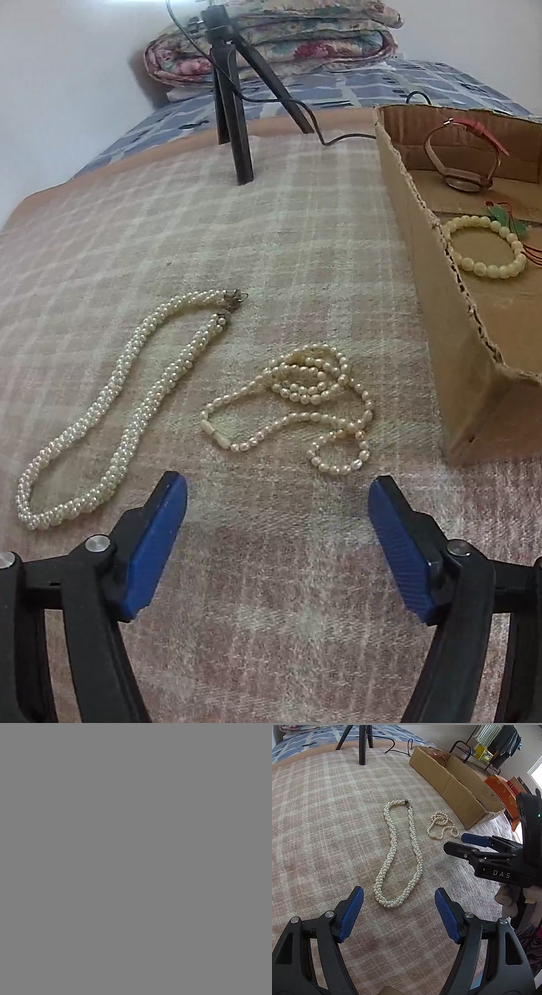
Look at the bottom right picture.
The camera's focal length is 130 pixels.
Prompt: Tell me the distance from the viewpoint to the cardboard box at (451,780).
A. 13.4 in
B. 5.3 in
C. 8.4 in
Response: C

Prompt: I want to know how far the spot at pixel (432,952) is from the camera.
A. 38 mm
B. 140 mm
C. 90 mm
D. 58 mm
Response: B

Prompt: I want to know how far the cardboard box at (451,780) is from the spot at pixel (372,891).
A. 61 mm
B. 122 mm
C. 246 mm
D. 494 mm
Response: C

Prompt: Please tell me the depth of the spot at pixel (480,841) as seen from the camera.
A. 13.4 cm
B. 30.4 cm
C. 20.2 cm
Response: C

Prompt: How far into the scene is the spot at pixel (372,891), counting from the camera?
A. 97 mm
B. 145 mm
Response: B

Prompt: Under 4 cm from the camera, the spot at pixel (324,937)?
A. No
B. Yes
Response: A

